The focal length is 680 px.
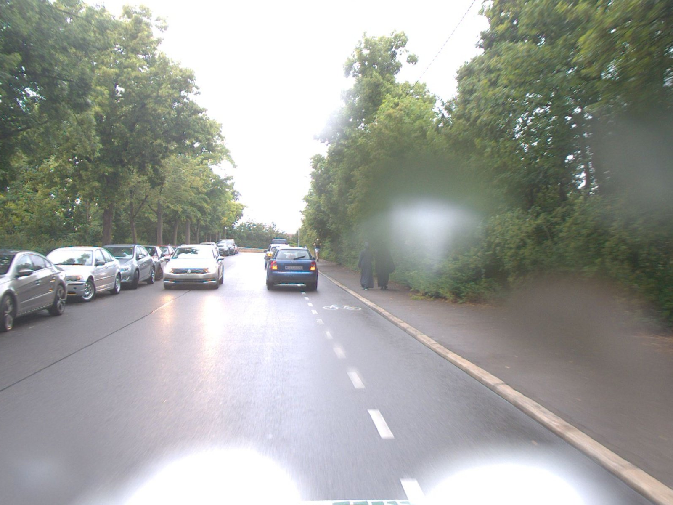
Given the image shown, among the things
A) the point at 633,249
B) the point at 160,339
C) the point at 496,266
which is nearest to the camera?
the point at 160,339

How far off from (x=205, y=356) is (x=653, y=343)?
696 cm

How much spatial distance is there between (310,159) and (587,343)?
3022cm

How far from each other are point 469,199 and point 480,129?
6.82 ft

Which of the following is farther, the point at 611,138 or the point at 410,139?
the point at 410,139

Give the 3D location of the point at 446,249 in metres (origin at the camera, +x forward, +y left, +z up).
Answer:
(19.60, -3.17, 0.09)

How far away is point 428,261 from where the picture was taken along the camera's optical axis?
63.7 ft

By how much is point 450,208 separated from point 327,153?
11.7m

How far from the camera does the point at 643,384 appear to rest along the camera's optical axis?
289 inches

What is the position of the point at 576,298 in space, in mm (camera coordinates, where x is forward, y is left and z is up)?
(14816, -5283, -957)

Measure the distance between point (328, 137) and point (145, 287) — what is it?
11.8m

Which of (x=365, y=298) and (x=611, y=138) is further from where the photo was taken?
(x=365, y=298)

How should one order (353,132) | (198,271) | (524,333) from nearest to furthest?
1. (524,333)
2. (198,271)
3. (353,132)

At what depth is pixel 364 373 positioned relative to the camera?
8.53 m

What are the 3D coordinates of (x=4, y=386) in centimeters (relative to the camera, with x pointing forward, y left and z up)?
(732, 353, -136)

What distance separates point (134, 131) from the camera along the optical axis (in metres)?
29.6

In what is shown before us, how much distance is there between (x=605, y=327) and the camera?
42.0 feet

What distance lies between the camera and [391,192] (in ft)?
77.9

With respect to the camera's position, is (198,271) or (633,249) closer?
(633,249)

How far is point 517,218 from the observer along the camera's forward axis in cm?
1498

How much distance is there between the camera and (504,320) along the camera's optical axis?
45.4 ft

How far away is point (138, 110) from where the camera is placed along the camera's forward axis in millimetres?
29510

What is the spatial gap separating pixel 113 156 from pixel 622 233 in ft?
75.0
